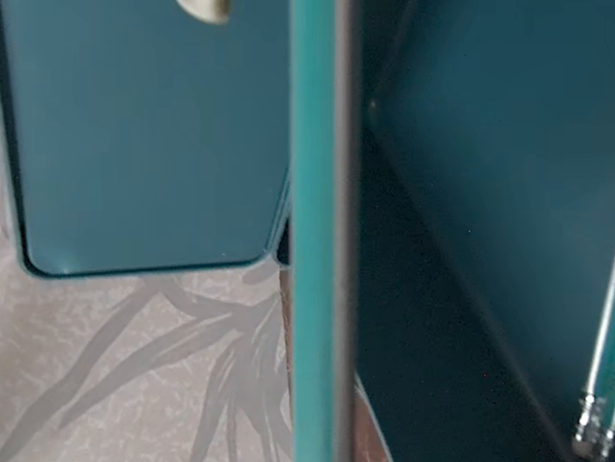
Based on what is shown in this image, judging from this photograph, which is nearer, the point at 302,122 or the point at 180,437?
the point at 302,122

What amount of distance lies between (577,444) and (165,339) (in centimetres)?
53.9

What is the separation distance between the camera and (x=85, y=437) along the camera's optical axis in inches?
23.85

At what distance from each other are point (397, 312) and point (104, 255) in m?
0.093

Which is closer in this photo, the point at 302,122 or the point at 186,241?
the point at 302,122

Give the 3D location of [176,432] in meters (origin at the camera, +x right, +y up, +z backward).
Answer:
(-0.145, -0.209, -0.637)

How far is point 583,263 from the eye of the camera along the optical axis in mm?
169

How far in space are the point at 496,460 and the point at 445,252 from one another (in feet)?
0.254

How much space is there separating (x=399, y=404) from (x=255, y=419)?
0.531m

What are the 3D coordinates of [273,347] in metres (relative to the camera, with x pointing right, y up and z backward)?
(-0.040, -0.131, -0.689)

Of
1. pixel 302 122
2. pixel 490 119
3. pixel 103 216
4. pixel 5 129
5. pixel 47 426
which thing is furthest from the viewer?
pixel 47 426

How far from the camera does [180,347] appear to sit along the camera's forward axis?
2.142ft

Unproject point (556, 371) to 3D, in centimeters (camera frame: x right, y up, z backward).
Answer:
(7.7, -4.1, -17.8)

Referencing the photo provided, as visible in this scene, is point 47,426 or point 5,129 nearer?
point 5,129

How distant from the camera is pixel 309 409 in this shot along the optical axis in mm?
62

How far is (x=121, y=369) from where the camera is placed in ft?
2.063

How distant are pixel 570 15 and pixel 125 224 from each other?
0.451 ft

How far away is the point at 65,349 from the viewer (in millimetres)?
612

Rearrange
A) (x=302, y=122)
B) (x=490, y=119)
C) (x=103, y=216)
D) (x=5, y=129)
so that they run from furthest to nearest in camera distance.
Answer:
(x=490, y=119) > (x=103, y=216) > (x=5, y=129) > (x=302, y=122)

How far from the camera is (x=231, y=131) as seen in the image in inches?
6.27

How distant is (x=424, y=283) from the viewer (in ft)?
0.684

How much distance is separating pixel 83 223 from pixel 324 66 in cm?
12.3

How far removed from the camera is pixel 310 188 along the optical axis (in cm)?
6.0
